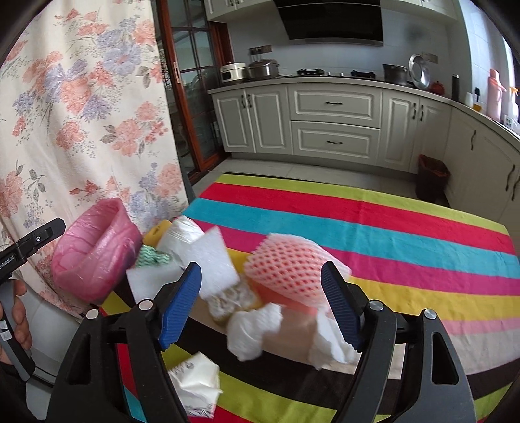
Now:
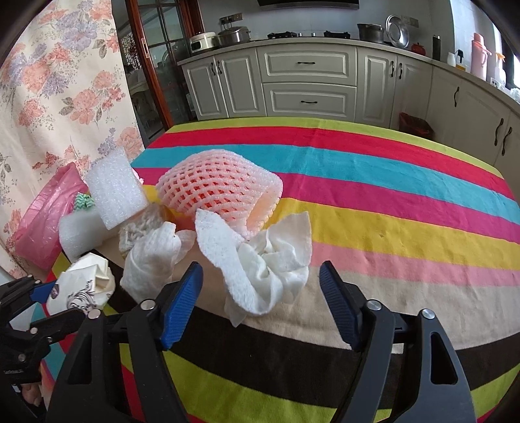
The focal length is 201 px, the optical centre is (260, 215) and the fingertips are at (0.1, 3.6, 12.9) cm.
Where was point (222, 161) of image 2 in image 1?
[309, 254]
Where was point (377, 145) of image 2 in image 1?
[409, 221]
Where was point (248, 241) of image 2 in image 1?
[329, 315]
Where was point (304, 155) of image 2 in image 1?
[355, 233]
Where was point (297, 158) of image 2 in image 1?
[350, 235]
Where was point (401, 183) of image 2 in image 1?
[425, 258]
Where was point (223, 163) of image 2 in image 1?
[311, 256]
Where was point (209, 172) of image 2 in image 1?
[302, 264]
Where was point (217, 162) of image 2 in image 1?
[305, 254]
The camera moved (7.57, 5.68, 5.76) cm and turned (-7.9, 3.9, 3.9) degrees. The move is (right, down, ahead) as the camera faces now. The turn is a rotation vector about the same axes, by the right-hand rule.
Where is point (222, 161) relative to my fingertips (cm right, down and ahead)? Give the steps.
In image 1: (309, 254)
Lens distortion: small
Without the rotation = (309, 254) rotated by (7.9, -3.9, -3.9) degrees = (296, 223)
Shift in x = 296 - 222 = 74 px
Pixels from centre = 296 - 260 = 36 px
Depth = (focal length * move right - pixels from centre * move ahead) / shift = (201 * 7.57 - 36 * 5.76) / 74 = (1521.57 - 207.36) / 74 = 1314.21 / 74 = 17.8 cm
Right of the camera: about -3.6 cm
Down from the camera: about -4.9 cm
Offset = (right, down, depth) - fingertips = (-3.6, -4.9, 17.8) - (0.1, 3.6, 12.9) = (-3.7, -8.5, 4.9) cm
Would closing now pinch that exact spot? no
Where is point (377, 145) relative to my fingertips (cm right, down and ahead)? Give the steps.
In image 1: (409, 221)
Lens distortion: too large to triangulate
Estimated depth: about 25.6 cm
Right of the camera: about 17.8 cm
Down from the camera: about -10.5 cm
Offset = (right, down, depth) - fingertips = (17.8, -10.5, 25.6) - (0.1, 3.6, 12.9) = (17.7, -14.1, 12.7) cm
Would closing now pinch that exact spot? no
